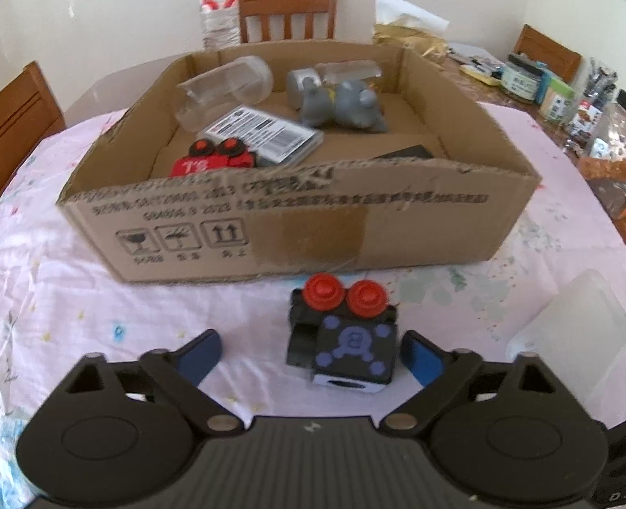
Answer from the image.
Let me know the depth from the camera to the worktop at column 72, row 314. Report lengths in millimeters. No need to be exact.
152 millimeters
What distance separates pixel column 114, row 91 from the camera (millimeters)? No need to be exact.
394 millimeters
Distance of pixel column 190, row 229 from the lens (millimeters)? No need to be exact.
132 millimeters
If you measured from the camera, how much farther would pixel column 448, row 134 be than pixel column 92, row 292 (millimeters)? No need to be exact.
57 millimeters
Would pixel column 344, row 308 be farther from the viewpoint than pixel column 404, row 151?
no
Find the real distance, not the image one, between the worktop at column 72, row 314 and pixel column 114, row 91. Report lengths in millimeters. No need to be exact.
452 millimeters
